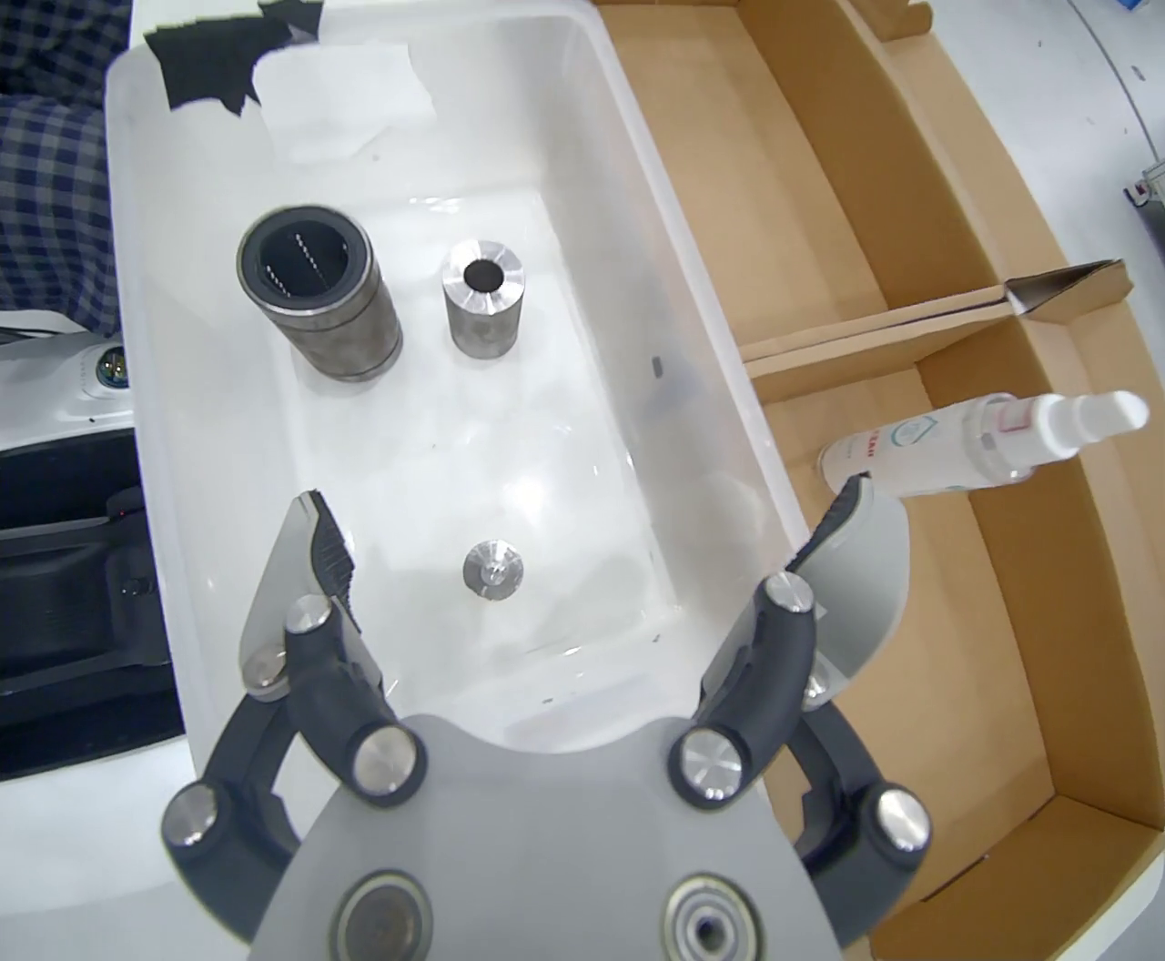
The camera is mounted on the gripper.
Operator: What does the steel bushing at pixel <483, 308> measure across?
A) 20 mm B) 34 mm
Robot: B
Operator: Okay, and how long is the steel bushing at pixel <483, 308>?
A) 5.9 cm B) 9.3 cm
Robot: A
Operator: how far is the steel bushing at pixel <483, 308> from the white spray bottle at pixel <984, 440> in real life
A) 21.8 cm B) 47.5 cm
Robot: A
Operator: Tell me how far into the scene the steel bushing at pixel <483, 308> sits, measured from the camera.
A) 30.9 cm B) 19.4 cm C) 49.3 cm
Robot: B
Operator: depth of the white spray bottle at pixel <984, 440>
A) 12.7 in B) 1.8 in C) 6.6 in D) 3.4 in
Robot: C
